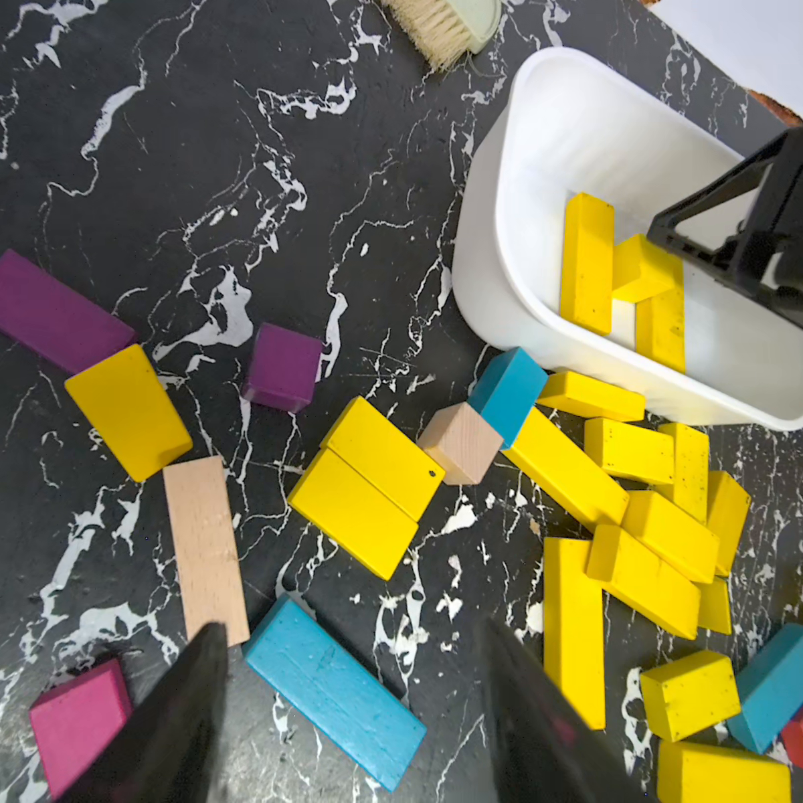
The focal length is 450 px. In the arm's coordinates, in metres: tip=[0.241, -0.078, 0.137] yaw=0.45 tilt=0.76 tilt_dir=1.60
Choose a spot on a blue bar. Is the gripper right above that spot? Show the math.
Blue bar: pixel (334, 691)
Going straight down, the gripper lands at: (259, 565)
Gap right in the image ~ 0.032 m
Gap up in the image ~ -0.049 m
Image right, in the arm's axes = (cos(yaw), sin(yaw)) = (cos(0.45), sin(0.45)) = (0.900, 0.435)
Image up, in the arm's axes = (-sin(yaw), cos(yaw)) = (-0.435, 0.900)
Move = gap right * image right + gap up * image up = 0.032 * (0.900, 0.435) + (-0.049) * (-0.435, 0.900) = (0.050, -0.030) m
Target = tip + move = (0.241, -0.078) + (0.050, -0.030) = (0.291, -0.108) m
Length of the move = sqrt(0.050**2 + (-0.030)**2) = 0.058 m
Lined up (within 0.02 m)? 0.058 >= 0.02, so no
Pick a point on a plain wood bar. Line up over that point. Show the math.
Plain wood bar: pixel (203, 550)
Going straight down, the gripper lands at: (259, 565)
Gap right in the image ~ -0.026 m
Gap up in the image ~ 0.008 m
Image right, in the arm's axes = (cos(yaw), sin(yaw)) = (cos(0.45), sin(0.45)) = (0.900, 0.435)
Image up, in the arm's axes = (-sin(yaw), cos(yaw)) = (-0.435, 0.900)
Move = gap right * image right + gap up * image up = -0.026 * (0.900, 0.435) + 0.008 * (-0.435, 0.900) = (-0.027, -0.004) m
Target = tip + move = (0.241, -0.078) + (-0.027, -0.004) = (0.214, -0.082) m
Length of the move = sqrt((-0.027)**2 + (-0.004)**2) = 0.027 m
Lined up before the move (within 0.02 m)? 0.027 >= 0.02, so no
